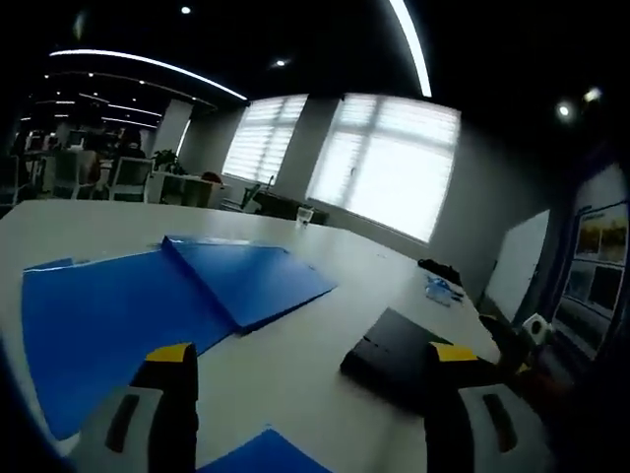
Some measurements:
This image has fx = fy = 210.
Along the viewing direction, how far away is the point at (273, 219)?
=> Estimated at 1.13 m.
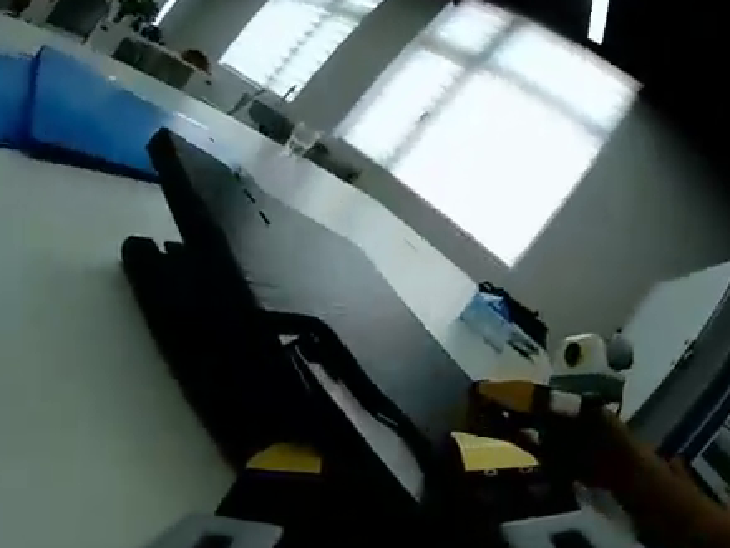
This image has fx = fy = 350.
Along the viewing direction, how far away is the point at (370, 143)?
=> Estimated at 2.66 m.
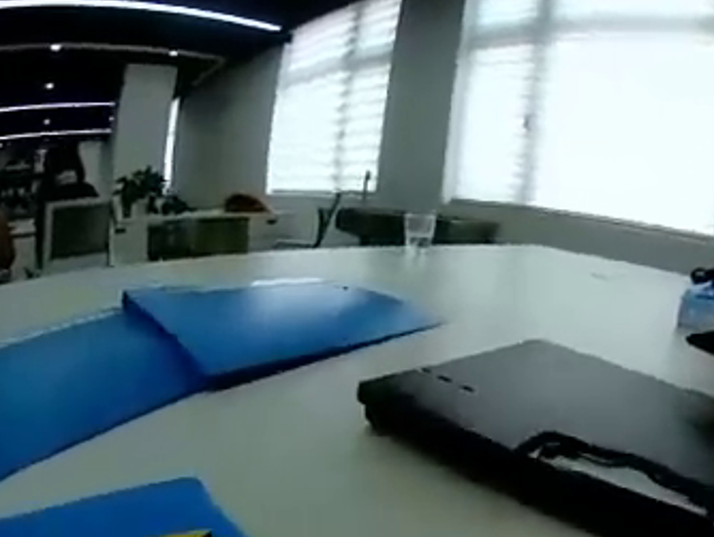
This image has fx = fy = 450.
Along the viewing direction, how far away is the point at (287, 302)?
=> Estimated at 0.53 m.
